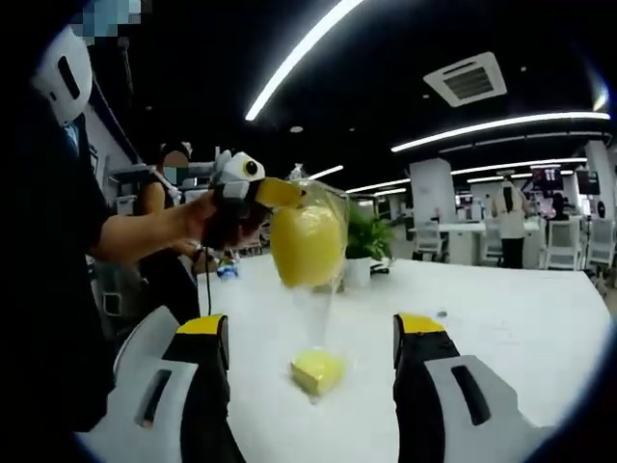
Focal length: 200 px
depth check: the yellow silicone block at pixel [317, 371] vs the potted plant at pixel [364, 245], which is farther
potted plant

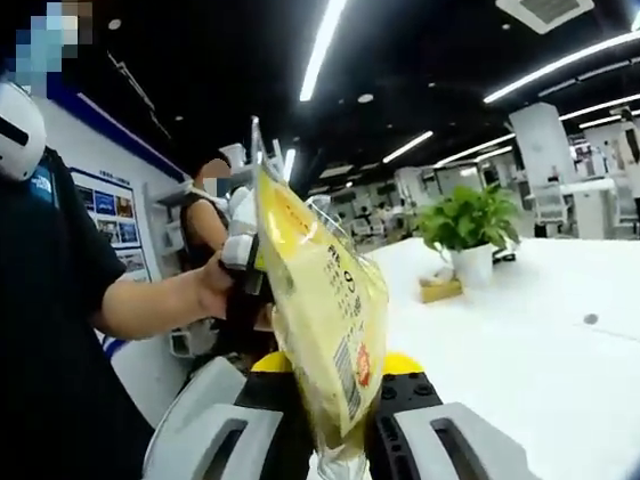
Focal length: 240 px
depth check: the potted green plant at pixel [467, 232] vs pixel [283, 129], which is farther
pixel [283, 129]

